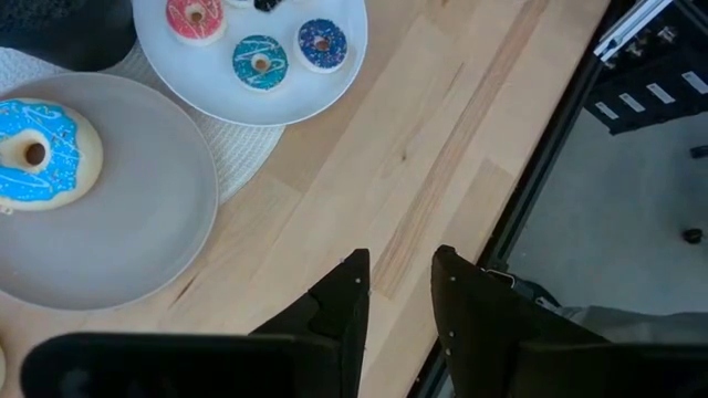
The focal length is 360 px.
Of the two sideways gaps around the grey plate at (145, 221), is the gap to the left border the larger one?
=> no
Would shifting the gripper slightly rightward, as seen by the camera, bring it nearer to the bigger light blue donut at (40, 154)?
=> no
